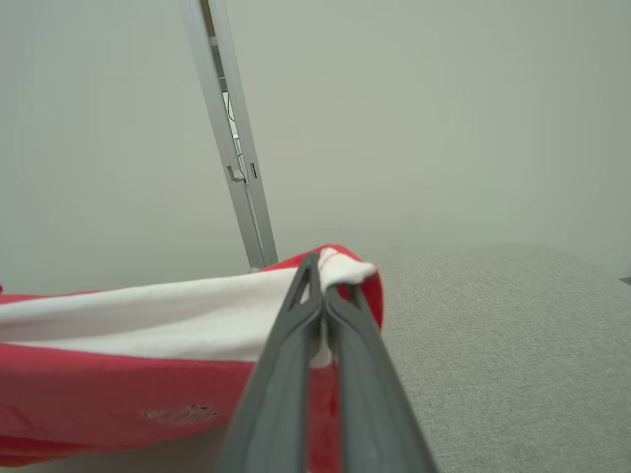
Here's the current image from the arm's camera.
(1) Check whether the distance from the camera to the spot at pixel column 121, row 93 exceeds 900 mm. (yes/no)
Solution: No.
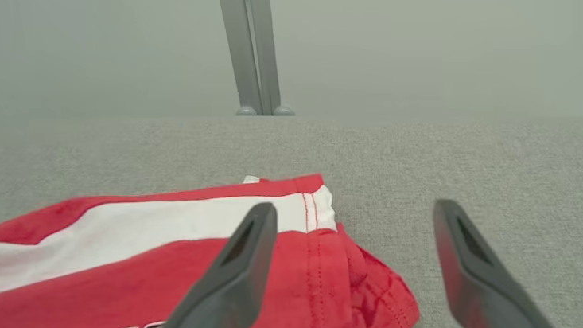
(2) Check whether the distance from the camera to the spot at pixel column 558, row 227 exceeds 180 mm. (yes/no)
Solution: Yes.
